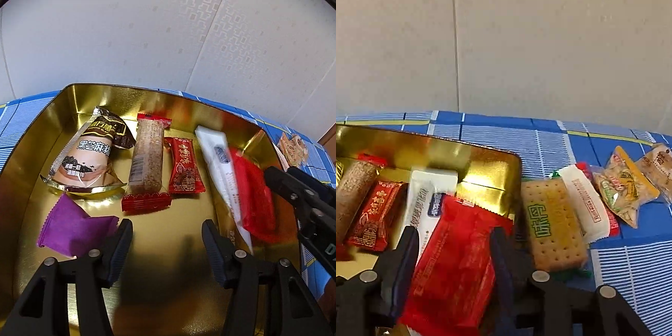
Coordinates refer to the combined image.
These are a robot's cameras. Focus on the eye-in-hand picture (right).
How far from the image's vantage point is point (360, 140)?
0.682 feet

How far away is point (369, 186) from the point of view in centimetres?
19.3

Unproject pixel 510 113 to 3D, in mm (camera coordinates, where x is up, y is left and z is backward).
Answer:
(84, -11, -351)

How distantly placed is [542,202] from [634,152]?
0.631 ft

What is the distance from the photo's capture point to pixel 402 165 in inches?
8.77

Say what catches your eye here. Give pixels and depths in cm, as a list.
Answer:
- yellow cracker packet [553, 227]: 18.7 cm
- white-and-red packet [587, 204]: 21.0 cm
- gold tin [489, 163]: 20.4 cm
- red packet [454, 269]: 14.3 cm

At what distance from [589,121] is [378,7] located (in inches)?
14.20

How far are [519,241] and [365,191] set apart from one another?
5.80 inches

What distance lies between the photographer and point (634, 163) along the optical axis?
0.272m

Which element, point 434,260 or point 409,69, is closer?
point 434,260

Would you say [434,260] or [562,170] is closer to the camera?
[434,260]

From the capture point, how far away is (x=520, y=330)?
0.143 m

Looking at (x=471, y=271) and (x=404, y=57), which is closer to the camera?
(x=471, y=271)

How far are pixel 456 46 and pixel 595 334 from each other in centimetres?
31.3

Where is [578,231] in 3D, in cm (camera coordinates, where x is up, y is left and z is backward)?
(-5.4, -6.6, -18.8)

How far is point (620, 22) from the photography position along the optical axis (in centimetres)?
25.1

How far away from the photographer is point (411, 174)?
205 millimetres

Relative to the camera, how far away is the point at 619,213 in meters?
0.201
